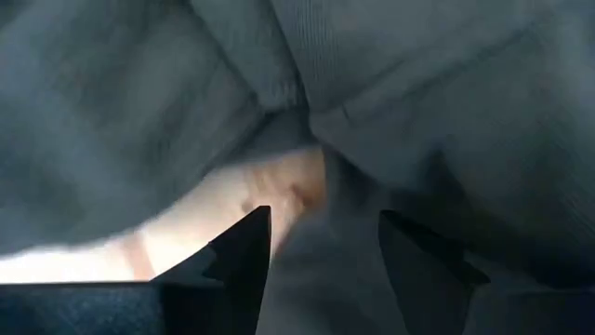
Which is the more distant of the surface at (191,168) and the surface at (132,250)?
That would be the surface at (132,250).

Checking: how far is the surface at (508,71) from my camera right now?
It's roughly 6.5 centimetres from the lens.

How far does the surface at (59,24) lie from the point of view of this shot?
8.8 centimetres or so.

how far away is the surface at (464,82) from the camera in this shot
About 7.1 centimetres from the camera.

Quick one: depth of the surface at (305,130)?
Around 11.1 centimetres.

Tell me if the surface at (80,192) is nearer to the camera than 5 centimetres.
no

